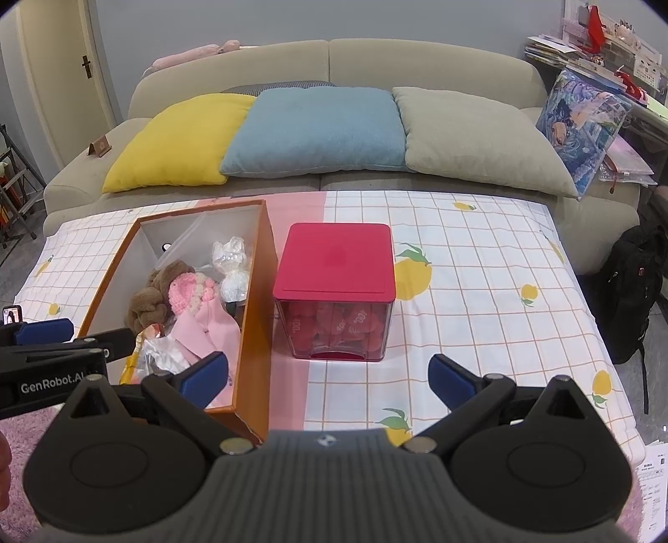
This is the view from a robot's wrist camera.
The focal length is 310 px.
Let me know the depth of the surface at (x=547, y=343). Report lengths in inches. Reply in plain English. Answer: From the viewpoint of this photo, the surface at (x=547, y=343) is 14.0 in away.
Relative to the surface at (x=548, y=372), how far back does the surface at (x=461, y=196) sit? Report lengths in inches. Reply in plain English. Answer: Seen from the camera, the surface at (x=461, y=196) lies further off than the surface at (x=548, y=372) by about 10.6 in.
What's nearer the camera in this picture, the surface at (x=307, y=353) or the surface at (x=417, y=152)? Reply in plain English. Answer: In this photo, of the surface at (x=307, y=353) and the surface at (x=417, y=152), the one closer to the camera is the surface at (x=307, y=353).
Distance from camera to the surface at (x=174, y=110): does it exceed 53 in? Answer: No
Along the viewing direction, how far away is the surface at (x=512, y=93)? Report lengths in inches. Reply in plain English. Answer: Looking through the camera, the surface at (x=512, y=93) is about 39.0 in away.
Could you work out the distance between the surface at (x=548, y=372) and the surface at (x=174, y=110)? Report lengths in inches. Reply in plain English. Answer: The distance of the surface at (x=548, y=372) from the surface at (x=174, y=110) is about 44.7 in.
